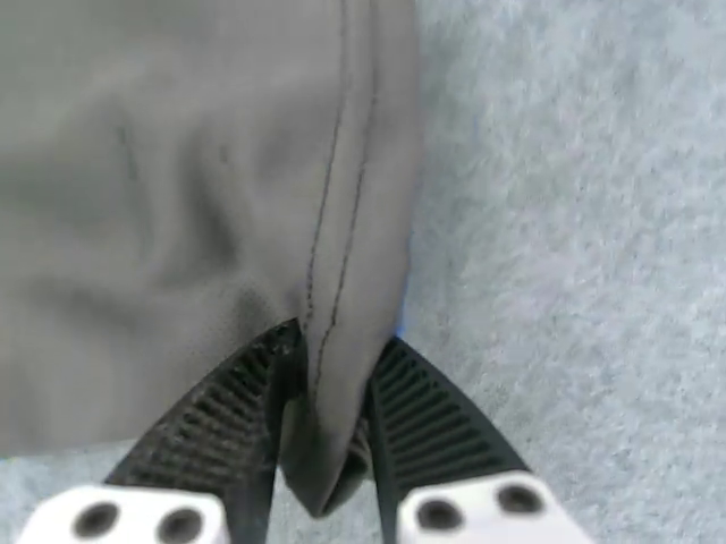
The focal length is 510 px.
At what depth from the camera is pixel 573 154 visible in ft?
0.66

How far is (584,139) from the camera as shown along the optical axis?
20.2 centimetres

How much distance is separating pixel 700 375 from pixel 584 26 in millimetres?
163

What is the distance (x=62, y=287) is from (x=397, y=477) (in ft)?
0.45

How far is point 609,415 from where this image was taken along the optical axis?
23.2 centimetres

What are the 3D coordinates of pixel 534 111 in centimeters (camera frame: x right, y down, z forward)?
(6.7, -5.8, 19.6)

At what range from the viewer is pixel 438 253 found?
200mm

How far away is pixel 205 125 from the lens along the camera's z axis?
6.45 inches

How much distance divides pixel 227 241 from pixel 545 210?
0.12 m

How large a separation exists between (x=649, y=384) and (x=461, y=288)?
103 millimetres

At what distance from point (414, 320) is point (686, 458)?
0.515 ft

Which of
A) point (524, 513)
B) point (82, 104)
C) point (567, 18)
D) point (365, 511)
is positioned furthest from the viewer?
point (365, 511)

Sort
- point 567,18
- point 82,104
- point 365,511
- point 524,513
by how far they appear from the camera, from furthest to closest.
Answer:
point 365,511 > point 567,18 > point 82,104 > point 524,513

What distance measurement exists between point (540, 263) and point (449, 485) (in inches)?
5.75

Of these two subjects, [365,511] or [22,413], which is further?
[365,511]

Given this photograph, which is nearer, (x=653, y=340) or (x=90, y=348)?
(x=90, y=348)

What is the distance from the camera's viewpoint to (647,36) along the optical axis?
19.8cm

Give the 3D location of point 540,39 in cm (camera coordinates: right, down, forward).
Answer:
(6.8, -8.3, 19.0)

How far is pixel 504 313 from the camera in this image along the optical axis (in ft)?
0.69

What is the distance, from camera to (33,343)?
0.559ft

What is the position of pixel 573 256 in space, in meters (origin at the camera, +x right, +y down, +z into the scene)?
(0.089, -0.004, 0.212)

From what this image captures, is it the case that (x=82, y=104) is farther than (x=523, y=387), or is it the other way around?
(x=523, y=387)

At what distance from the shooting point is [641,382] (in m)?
0.23
